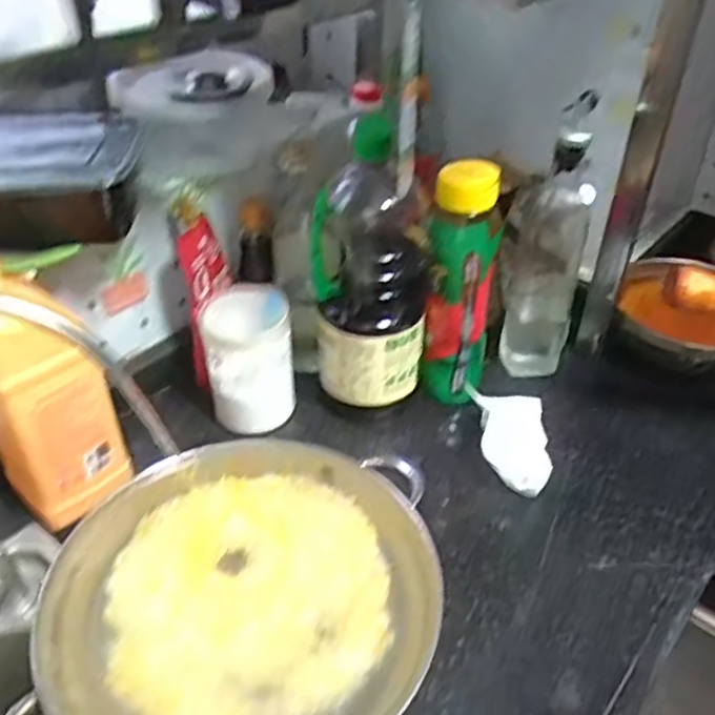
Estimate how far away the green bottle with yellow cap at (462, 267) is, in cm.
68.2
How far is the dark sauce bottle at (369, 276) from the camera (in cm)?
66.0
